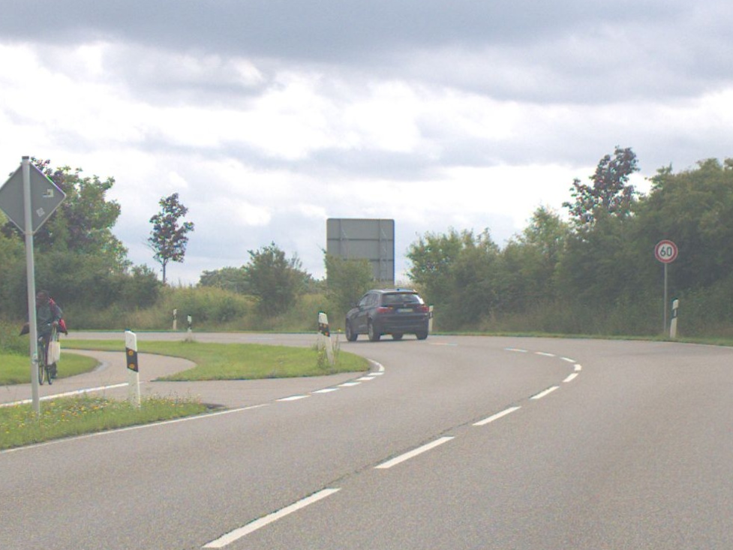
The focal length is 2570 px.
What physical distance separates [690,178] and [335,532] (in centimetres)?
6271

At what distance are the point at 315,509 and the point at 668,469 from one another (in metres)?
3.98

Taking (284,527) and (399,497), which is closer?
(284,527)

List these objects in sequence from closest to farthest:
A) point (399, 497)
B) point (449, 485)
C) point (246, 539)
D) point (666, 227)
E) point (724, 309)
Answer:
point (246, 539), point (399, 497), point (449, 485), point (724, 309), point (666, 227)

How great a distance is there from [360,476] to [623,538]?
471 centimetres

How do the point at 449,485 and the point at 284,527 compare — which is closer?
the point at 284,527

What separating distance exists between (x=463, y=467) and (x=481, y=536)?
5.12m

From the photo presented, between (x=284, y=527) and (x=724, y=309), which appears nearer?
(x=284, y=527)

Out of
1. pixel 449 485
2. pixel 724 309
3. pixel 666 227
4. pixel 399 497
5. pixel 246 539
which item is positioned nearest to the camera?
pixel 246 539

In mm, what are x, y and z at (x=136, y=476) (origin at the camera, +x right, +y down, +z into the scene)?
(-1688, 1467, 18808)

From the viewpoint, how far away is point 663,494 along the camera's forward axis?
1698cm

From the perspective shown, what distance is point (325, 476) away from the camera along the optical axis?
18.8 meters

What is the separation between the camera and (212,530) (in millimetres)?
14601

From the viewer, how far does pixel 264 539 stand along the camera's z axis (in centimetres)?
1410

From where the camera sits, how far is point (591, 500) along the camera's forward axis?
16.3 m

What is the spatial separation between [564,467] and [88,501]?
4502 millimetres

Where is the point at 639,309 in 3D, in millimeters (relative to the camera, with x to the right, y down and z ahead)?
(8467, 1076, 80203)

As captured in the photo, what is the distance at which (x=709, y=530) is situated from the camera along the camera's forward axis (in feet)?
48.2

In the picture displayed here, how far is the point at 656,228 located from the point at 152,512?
6334 cm

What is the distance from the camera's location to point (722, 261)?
77052mm

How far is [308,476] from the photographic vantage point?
18.8 meters

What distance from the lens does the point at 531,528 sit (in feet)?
48.5

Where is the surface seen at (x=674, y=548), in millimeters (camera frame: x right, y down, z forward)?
(1636, 1443, 13771)
